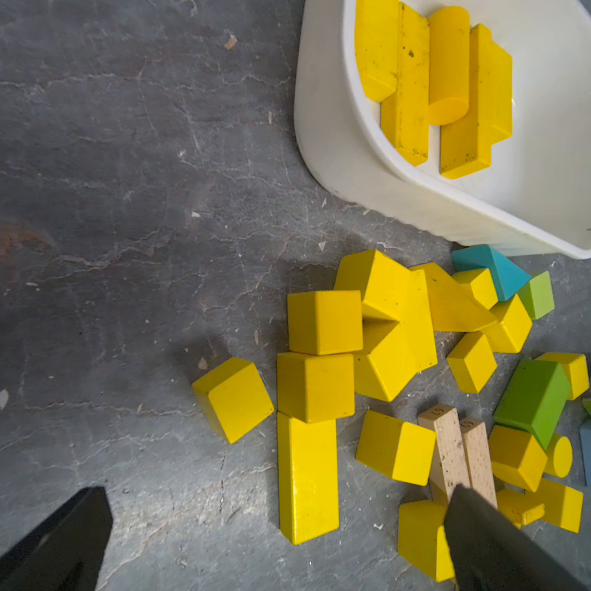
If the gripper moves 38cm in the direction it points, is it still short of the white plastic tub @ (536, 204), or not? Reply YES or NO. NO
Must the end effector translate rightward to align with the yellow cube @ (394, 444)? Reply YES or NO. YES
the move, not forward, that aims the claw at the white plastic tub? Right by 21.5cm, then up by 2.9cm
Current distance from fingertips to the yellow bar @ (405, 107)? 22.7cm
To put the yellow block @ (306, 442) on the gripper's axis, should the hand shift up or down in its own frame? Down
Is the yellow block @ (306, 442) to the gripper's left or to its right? Right
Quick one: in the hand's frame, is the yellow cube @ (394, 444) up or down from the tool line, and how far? Down by 6.5cm
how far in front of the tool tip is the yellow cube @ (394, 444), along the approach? 8.3cm
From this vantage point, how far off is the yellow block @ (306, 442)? 18.4cm
